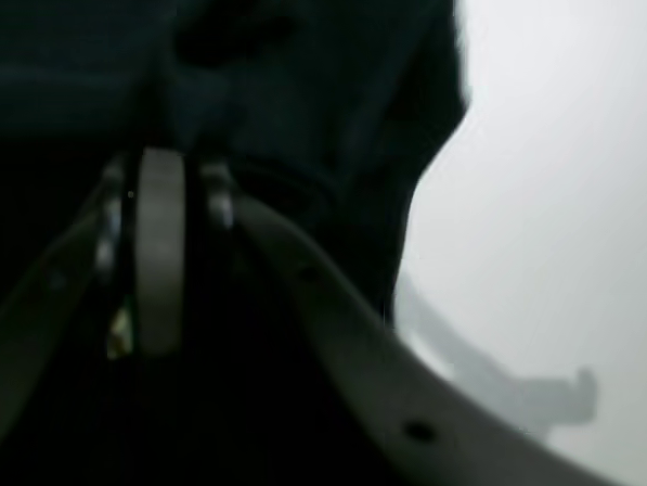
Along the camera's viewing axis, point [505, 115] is 22 cm out.
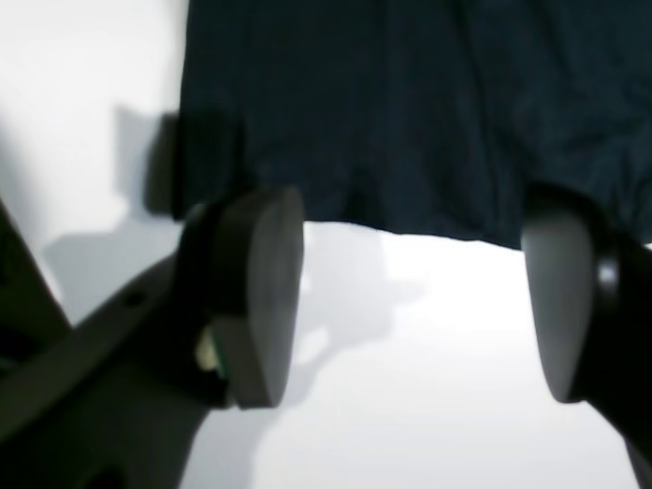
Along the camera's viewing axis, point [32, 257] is 19 cm out.
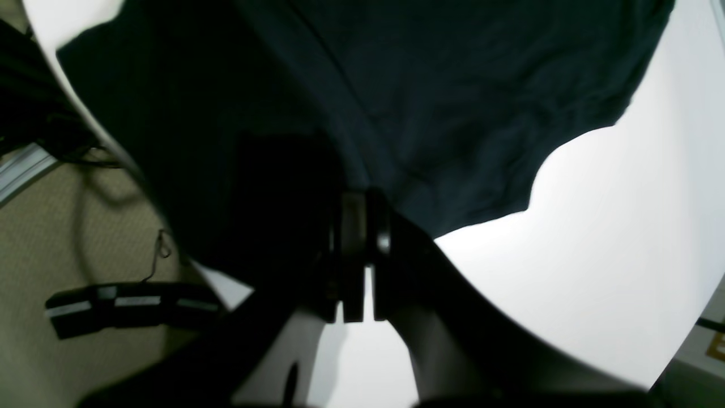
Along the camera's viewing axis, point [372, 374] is 23 cm out.
